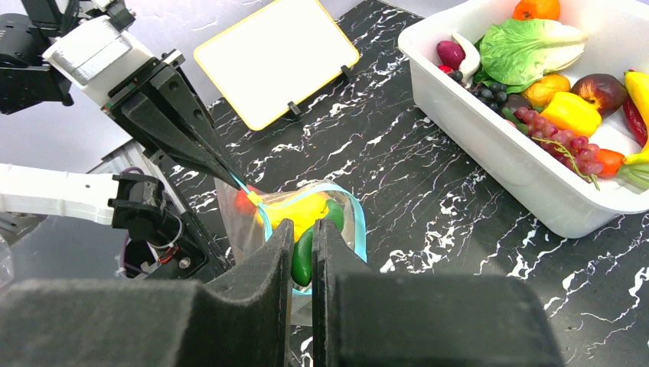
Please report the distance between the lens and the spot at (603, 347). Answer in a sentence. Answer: From the lens, the spot at (603, 347) is about 15.4 in away.
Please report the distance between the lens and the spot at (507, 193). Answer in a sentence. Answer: From the lens, the spot at (507, 193) is about 20.5 in away.
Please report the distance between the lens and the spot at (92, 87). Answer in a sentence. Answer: From the lens, the spot at (92, 87) is about 9.9 in away.
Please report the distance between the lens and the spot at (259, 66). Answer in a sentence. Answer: From the lens, the spot at (259, 66) is about 26.9 in away.
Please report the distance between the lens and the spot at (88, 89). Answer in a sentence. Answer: From the lens, the spot at (88, 89) is about 9.9 in away.
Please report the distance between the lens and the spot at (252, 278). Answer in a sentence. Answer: From the lens, the spot at (252, 278) is about 3.1 in away.
